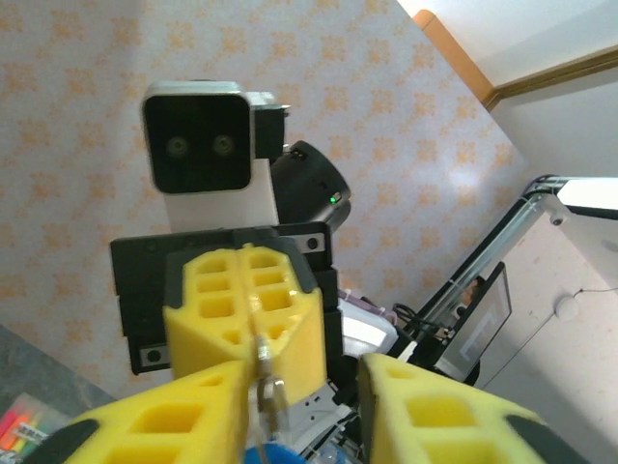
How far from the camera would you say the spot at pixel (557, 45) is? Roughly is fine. 178 cm
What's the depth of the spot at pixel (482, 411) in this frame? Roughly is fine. 6 cm
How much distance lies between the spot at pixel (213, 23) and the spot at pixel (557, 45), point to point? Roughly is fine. 181 cm
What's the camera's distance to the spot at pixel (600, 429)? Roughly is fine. 280 cm
